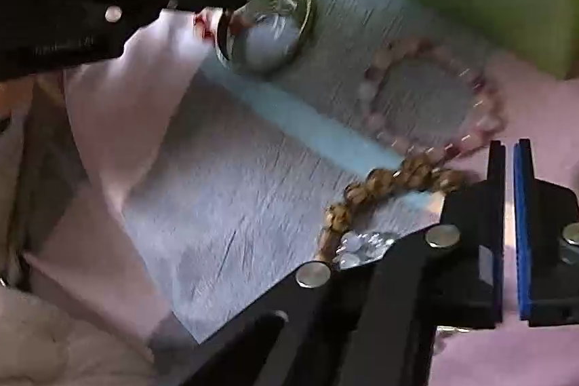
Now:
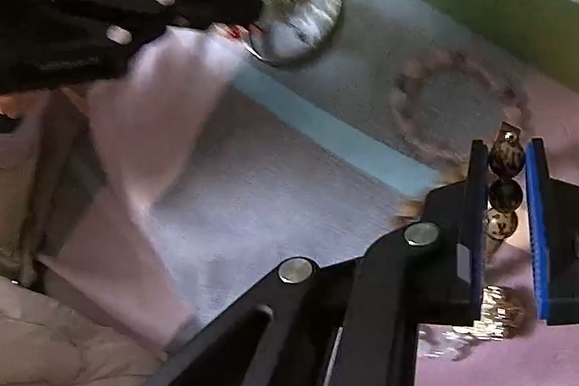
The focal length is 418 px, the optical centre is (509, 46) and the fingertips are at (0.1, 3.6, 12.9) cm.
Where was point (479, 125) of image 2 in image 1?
[447, 113]
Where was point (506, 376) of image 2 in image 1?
[477, 369]
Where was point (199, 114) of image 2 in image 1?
[171, 107]
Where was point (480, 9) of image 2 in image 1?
out of view
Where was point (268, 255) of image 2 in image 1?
[237, 246]
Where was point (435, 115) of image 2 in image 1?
[403, 104]
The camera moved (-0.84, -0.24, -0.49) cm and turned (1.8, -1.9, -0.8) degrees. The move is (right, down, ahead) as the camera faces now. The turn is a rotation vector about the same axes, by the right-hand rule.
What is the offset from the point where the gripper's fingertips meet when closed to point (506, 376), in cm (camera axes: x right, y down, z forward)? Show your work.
In image 1: (477, 369)
Lens distortion: too large to triangulate
Estimated depth: about 11.7 cm
Right of the camera: about -0.1 cm
Down from the camera: about 12.0 cm
From the fingertips = (right, down, depth) - fingertips = (-0.1, 12.0, 11.7) - (0.1, 3.6, 12.9) = (-0.2, 8.4, -1.2) cm
Is that point where the fingertips would close? no
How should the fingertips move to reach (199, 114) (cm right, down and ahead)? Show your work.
In image 1: (171, 107)
Lens distortion: too large to triangulate
Estimated depth: about 18.6 cm
Right of the camera: about -17.5 cm
Down from the camera: about 3.9 cm
From the fingertips = (right, down, depth) - fingertips = (-17.5, 3.9, 18.6) - (0.1, 3.6, 12.9) = (-17.6, 0.3, 5.7) cm
Is that point where the fingertips would close? no
